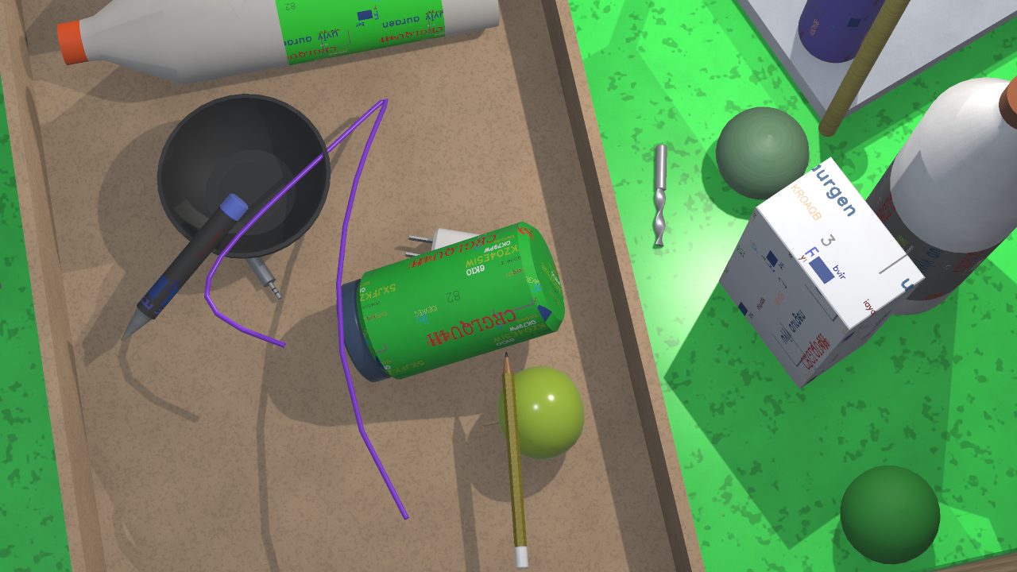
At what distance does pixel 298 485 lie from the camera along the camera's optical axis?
1.21m

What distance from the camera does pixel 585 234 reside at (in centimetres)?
126.6

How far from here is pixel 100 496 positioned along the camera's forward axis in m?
1.21

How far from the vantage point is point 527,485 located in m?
1.22

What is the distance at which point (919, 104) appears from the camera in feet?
4.28

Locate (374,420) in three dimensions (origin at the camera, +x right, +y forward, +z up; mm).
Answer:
(-94, 1226, -95)

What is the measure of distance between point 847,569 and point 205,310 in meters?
0.49

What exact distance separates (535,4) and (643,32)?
0.276 ft

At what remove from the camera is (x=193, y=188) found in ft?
4.12

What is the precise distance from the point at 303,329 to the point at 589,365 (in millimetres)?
205

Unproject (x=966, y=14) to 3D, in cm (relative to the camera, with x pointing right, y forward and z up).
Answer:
(34.3, 130.4, 20.3)

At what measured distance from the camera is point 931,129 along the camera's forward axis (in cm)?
103.9

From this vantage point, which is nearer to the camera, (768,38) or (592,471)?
(592,471)

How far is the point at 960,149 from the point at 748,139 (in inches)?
9.04

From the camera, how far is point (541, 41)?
130.7cm

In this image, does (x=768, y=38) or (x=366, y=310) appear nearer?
(x=366, y=310)

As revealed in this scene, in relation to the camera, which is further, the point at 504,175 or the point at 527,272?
the point at 504,175
